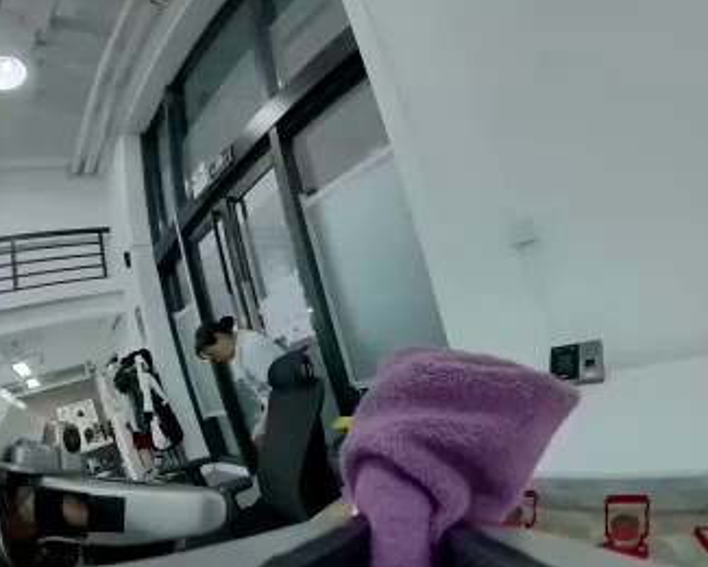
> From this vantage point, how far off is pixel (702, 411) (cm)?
38.4 cm
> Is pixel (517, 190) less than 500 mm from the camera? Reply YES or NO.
NO
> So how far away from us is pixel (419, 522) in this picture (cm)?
7.7 cm
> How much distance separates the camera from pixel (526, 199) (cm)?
106.5 cm
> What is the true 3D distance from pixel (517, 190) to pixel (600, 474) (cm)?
96.8 cm
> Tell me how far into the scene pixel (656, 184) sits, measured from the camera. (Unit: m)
0.781 m
